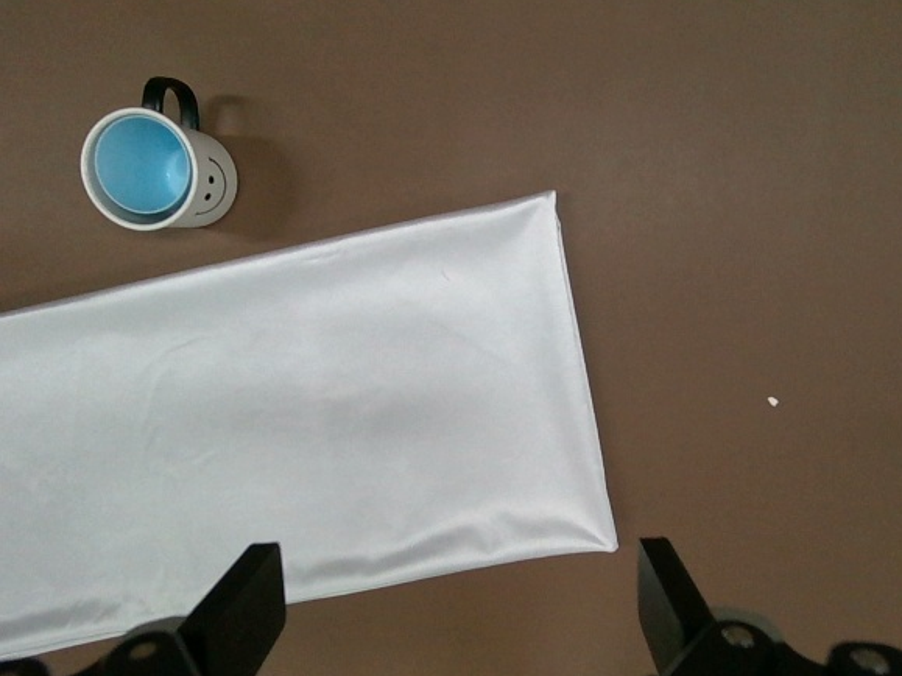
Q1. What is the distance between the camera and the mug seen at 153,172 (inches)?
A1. It's about 19.7 in away.

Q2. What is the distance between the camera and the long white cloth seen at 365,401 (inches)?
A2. It's about 23.0 in away.

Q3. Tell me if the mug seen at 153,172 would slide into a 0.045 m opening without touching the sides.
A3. Nope

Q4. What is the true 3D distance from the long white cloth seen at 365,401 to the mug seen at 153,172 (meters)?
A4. I get 0.270 m.

